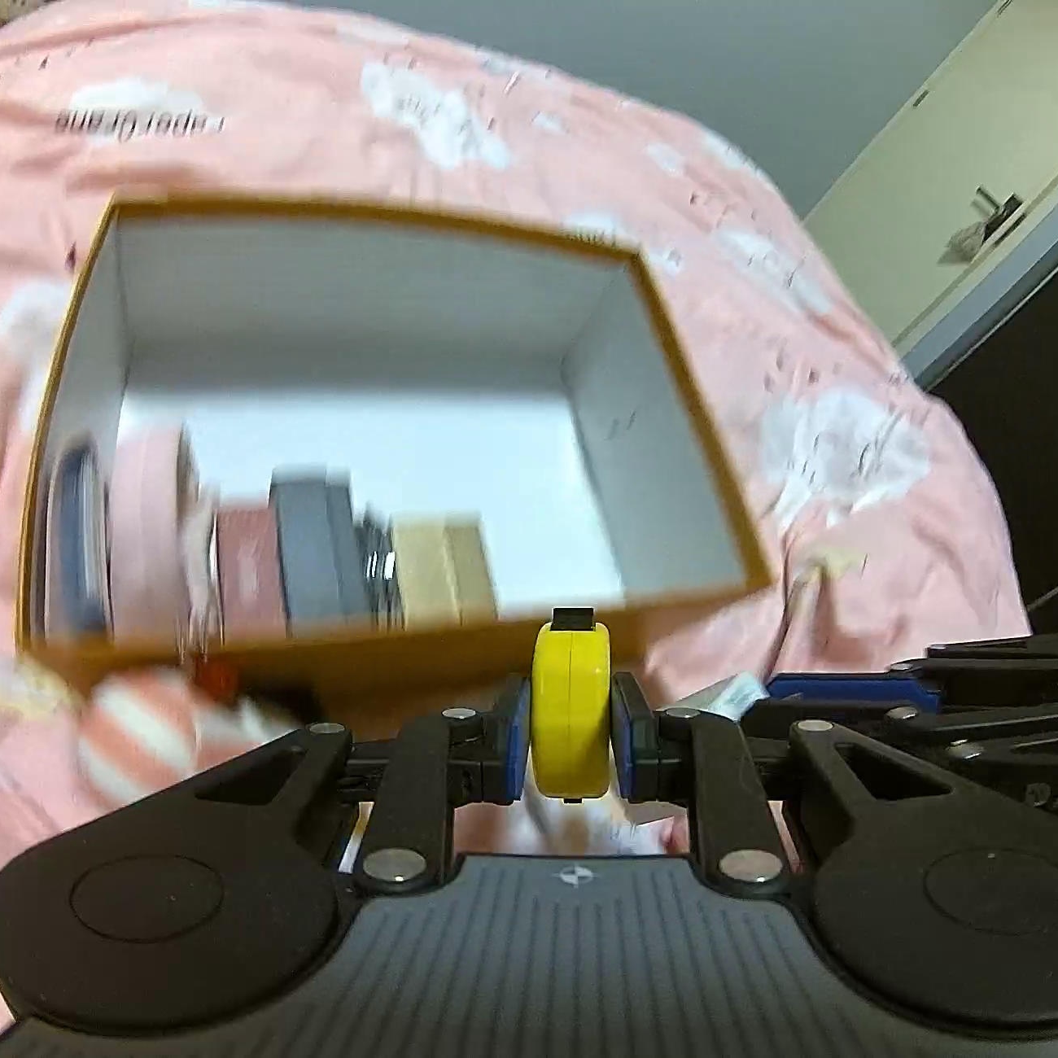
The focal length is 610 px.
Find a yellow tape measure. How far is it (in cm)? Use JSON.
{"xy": [569, 708], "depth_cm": 12.8}
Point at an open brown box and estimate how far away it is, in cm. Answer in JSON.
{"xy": [377, 651], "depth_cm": 18.3}
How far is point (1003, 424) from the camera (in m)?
1.552
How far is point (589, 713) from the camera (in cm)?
12.7
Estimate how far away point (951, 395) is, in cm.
169.9
